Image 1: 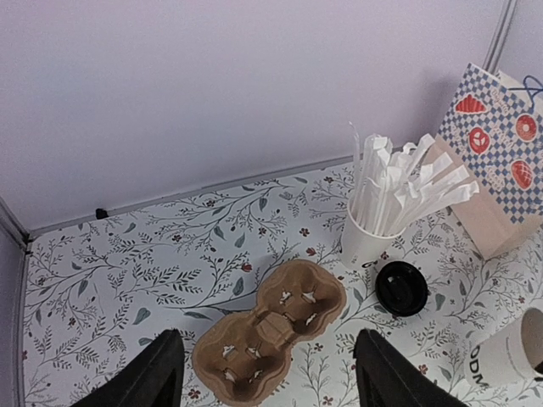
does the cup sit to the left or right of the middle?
Right
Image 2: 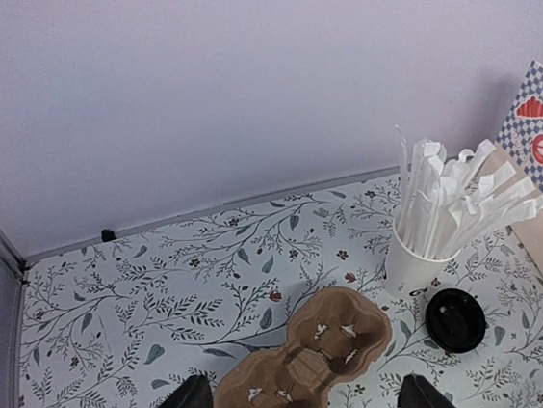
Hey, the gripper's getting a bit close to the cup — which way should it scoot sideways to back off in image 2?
Left
